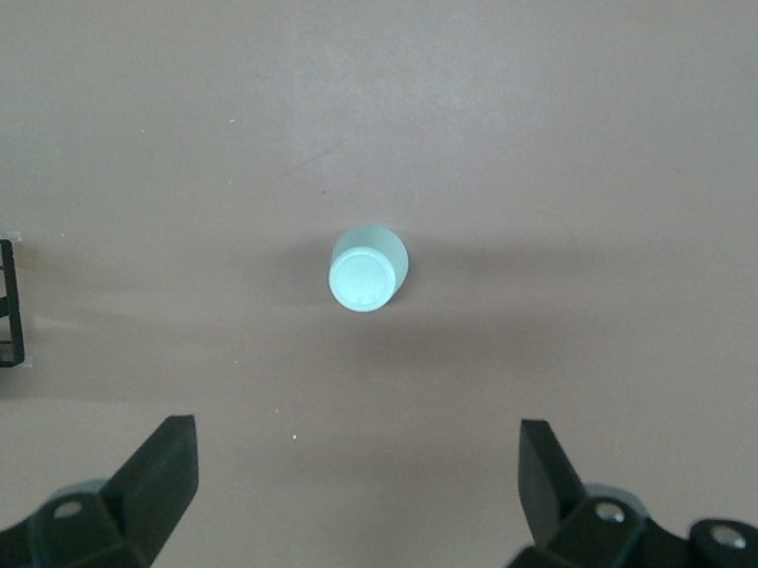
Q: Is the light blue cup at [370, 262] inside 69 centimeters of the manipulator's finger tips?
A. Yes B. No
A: A. Yes
